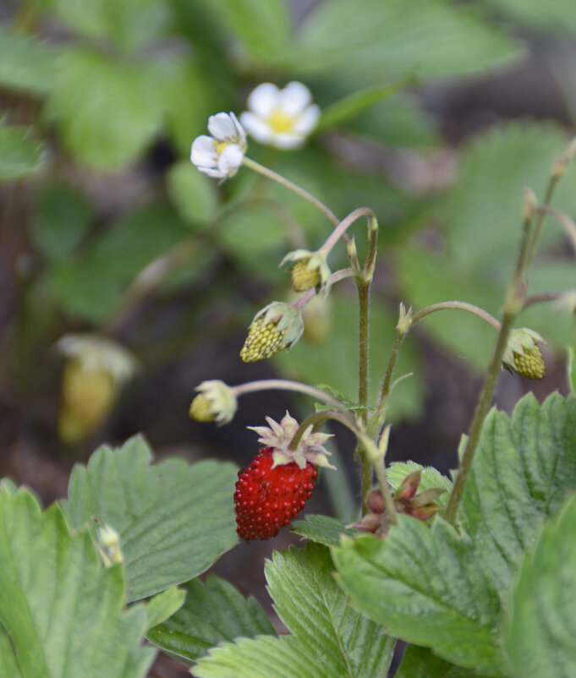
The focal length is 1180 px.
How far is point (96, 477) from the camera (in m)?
0.170
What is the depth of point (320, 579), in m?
0.159
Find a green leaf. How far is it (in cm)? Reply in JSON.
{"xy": [156, 511], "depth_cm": 16.8}
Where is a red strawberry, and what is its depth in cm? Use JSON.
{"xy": [271, 495], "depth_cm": 15.3}
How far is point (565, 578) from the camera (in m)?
0.136
